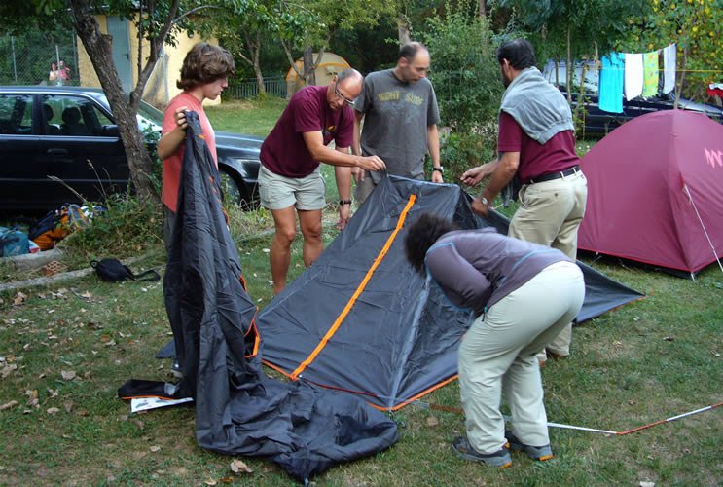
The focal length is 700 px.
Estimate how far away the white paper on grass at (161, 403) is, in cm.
372.3
